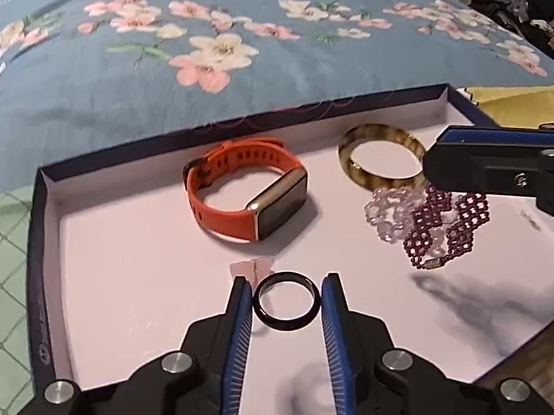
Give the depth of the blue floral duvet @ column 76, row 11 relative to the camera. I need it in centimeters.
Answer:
around 56 centimeters
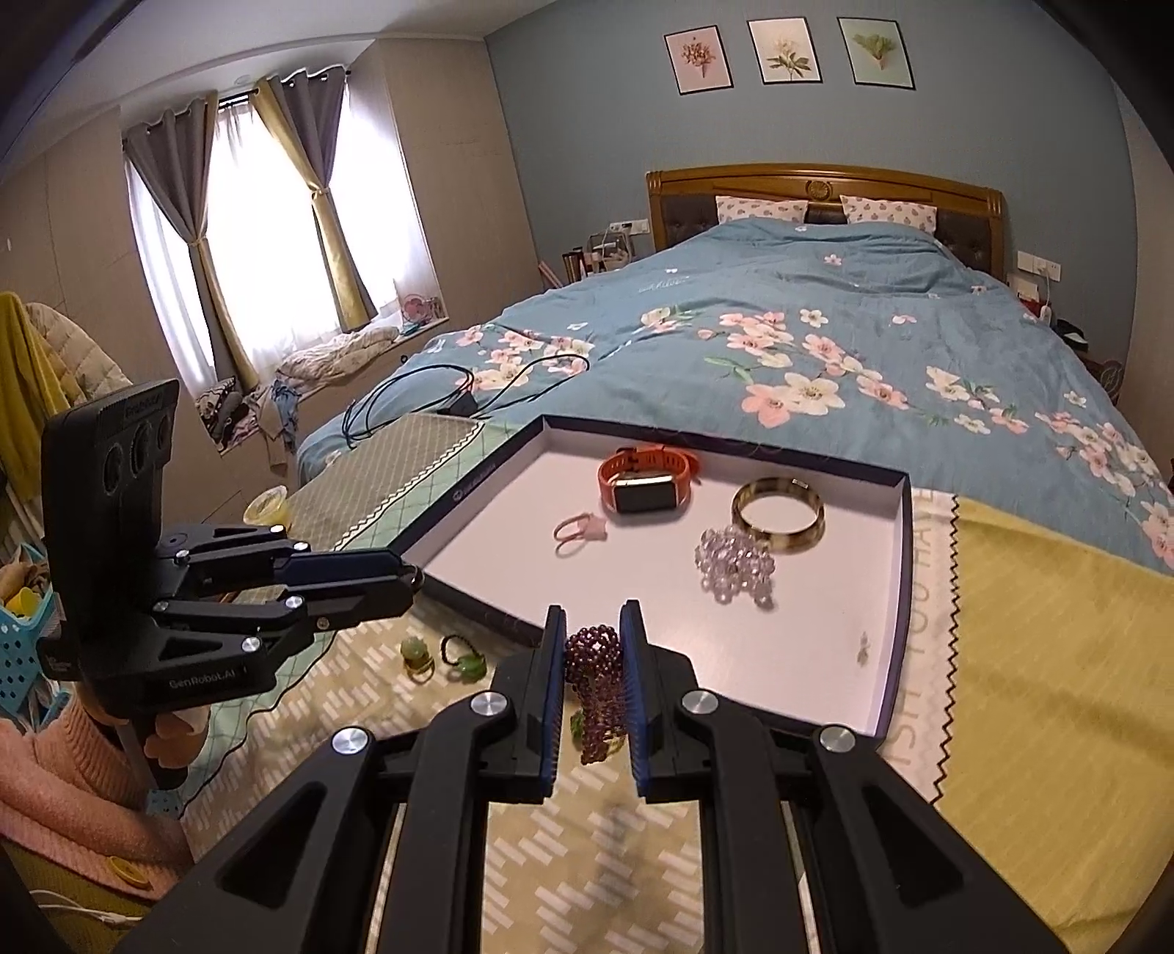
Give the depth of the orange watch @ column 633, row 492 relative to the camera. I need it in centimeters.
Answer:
around 29 centimeters
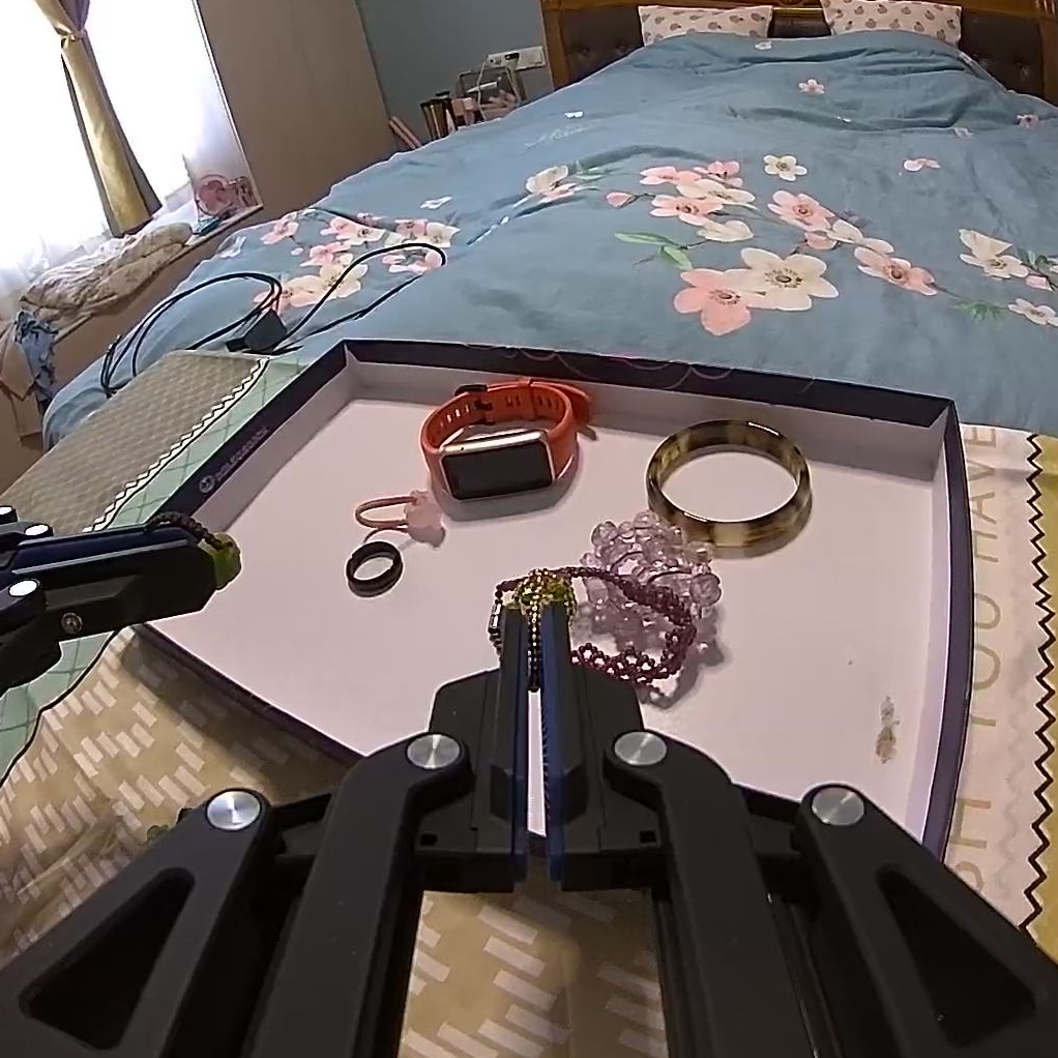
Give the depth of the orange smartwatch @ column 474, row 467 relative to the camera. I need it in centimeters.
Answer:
around 24 centimeters
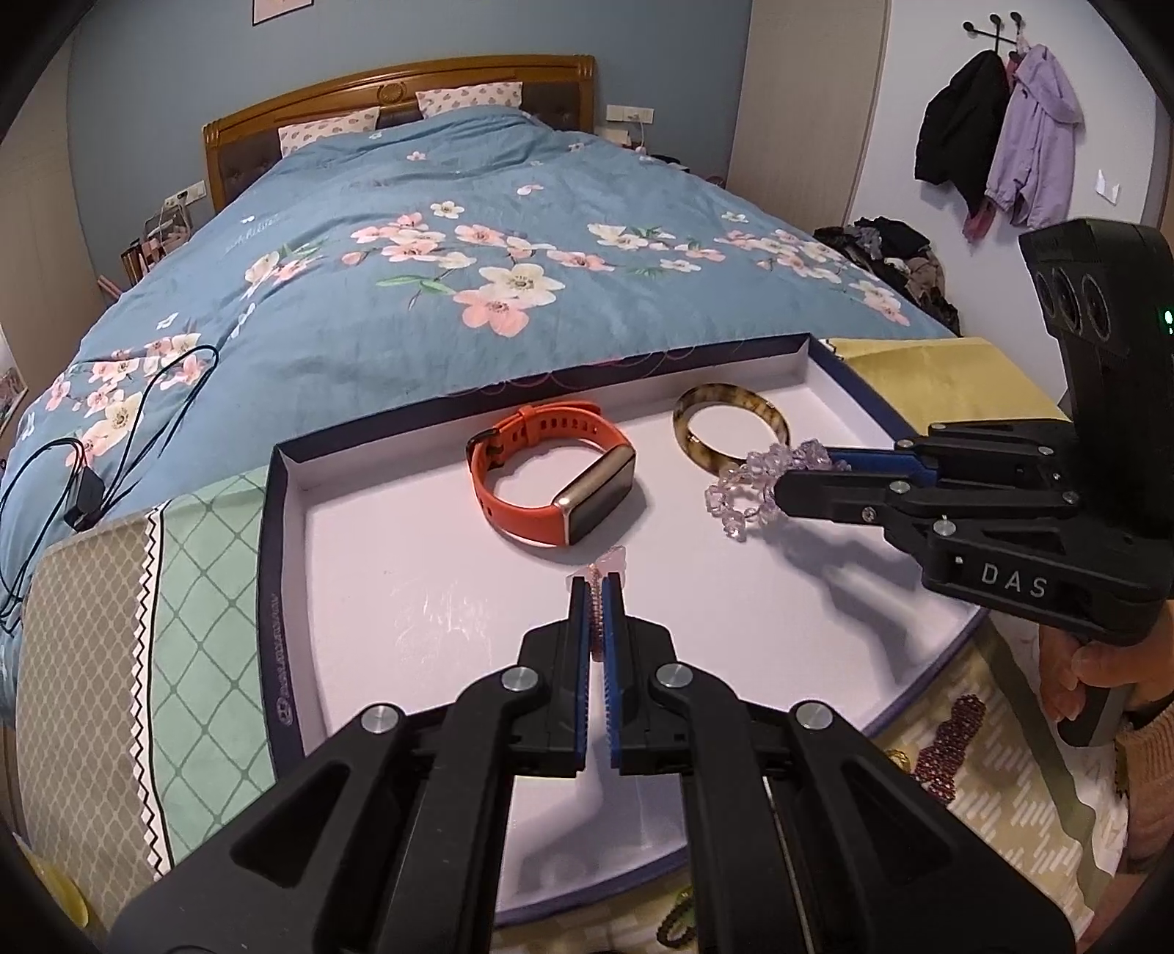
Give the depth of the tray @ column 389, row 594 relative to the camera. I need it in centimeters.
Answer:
around 15 centimeters
